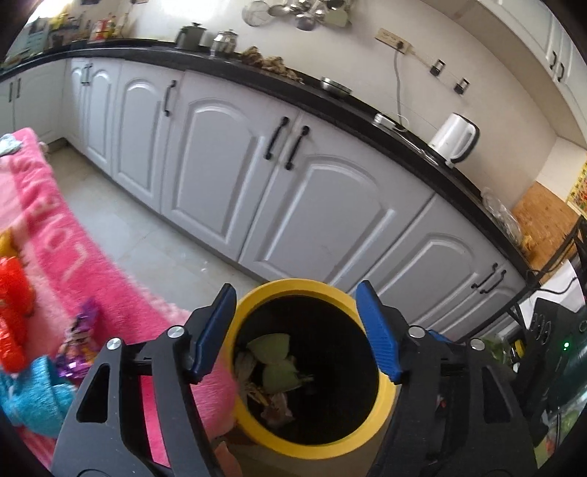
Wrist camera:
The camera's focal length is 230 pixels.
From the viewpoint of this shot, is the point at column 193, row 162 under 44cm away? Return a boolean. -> False
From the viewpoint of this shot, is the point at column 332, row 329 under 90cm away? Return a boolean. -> True
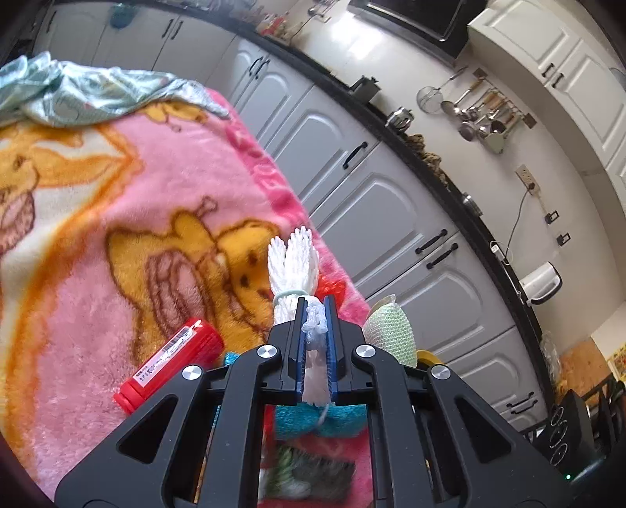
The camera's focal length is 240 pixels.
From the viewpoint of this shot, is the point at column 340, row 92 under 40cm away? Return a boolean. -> False
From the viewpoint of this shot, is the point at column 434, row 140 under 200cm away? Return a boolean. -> True
